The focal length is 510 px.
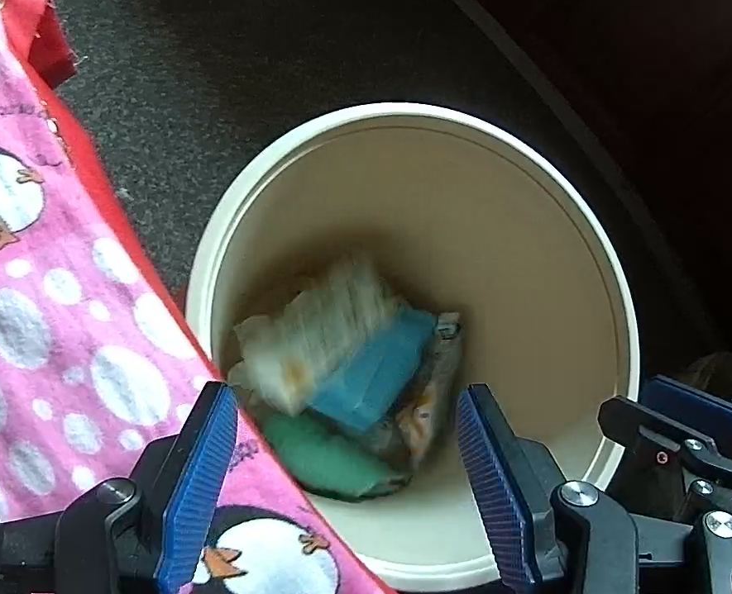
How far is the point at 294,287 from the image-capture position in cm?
39.3

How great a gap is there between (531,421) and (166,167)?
1.961 ft

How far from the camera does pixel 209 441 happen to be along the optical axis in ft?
0.312

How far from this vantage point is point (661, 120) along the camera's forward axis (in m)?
0.754

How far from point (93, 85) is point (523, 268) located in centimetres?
71.6

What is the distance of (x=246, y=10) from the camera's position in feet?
2.628

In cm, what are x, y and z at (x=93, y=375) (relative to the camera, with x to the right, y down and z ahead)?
(-6.3, 1.9, 10.6)

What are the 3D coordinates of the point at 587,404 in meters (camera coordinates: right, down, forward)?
(0.152, 0.074, 0.322)

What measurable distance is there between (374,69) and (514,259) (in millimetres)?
612

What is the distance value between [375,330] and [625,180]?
0.738 m

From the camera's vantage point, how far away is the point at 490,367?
0.425m

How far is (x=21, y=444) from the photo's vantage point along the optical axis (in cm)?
9.5

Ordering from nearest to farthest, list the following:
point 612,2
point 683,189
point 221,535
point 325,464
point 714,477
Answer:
point 221,535, point 714,477, point 325,464, point 612,2, point 683,189

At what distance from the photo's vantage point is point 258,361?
0.385 m

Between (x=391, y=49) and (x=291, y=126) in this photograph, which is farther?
(x=391, y=49)

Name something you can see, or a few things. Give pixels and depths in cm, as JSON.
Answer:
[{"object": "motion-blurred pale carton", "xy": [320, 326], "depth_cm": 39.4}]

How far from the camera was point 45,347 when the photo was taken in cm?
10.3

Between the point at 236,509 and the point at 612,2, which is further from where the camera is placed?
the point at 612,2
